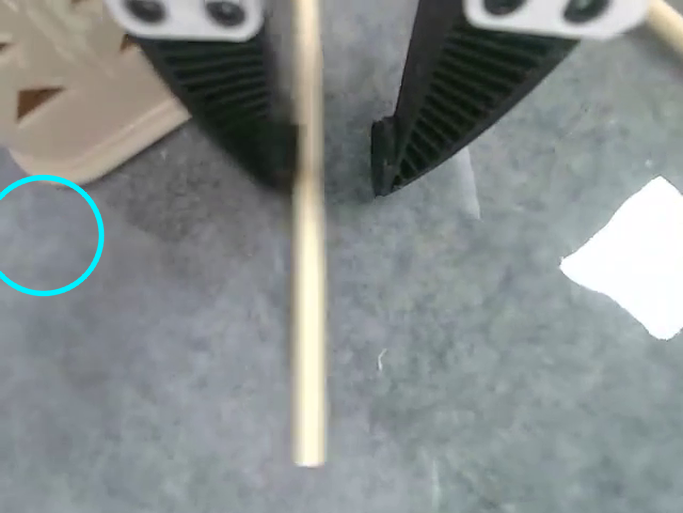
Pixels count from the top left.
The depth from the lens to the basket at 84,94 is 11 cm.
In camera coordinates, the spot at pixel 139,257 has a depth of 13 cm.
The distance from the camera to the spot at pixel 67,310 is 13 cm.
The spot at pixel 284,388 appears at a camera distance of 12 cm.
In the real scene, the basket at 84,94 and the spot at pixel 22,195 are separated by 4 cm, point to point.
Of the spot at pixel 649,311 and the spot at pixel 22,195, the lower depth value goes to the spot at pixel 649,311.
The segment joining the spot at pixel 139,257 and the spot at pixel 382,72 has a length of 8 cm.
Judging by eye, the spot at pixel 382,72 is 13 cm from the camera.
